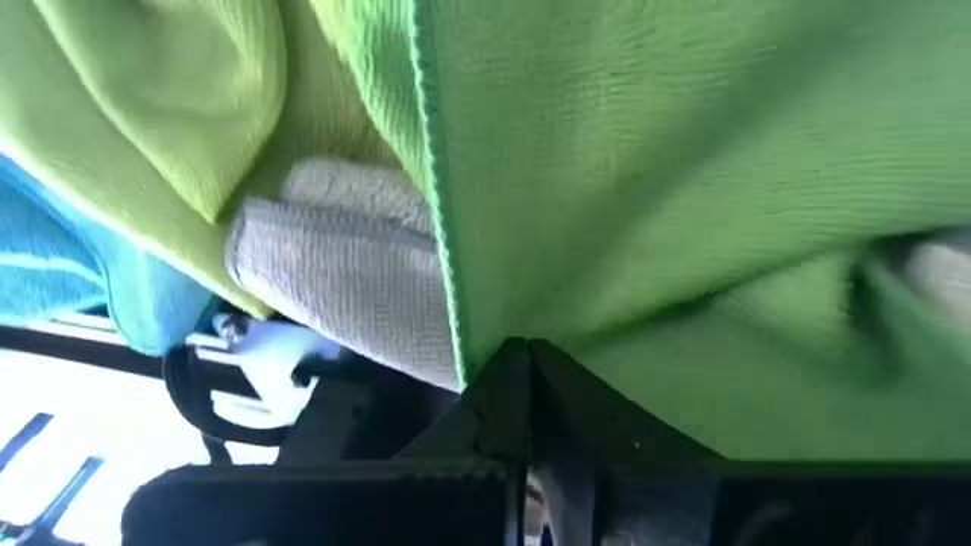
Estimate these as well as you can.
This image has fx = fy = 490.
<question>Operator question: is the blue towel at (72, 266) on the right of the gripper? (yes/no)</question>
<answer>no</answer>
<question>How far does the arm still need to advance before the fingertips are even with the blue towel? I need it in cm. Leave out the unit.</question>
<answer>10</answer>
